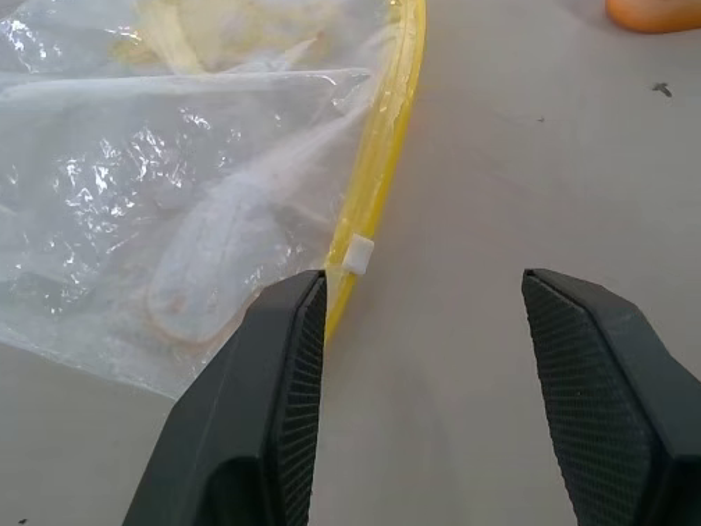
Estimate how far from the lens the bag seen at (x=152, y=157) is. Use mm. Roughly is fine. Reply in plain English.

Roughly 170 millimeters.

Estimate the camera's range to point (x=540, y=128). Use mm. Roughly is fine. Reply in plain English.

It's 202 millimeters away.

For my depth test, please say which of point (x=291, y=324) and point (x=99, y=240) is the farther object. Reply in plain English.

Point (x=99, y=240), by depth.

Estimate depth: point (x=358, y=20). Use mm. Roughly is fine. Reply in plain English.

216 millimeters.

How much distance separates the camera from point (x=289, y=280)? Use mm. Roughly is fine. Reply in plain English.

I'd say 91 millimeters.

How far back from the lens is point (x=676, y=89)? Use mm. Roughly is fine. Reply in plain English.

216 millimeters from the camera.

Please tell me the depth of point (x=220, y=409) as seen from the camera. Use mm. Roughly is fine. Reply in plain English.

Looks like 64 millimeters.

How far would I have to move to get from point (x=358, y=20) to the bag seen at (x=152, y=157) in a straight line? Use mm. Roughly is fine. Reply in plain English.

102 millimeters

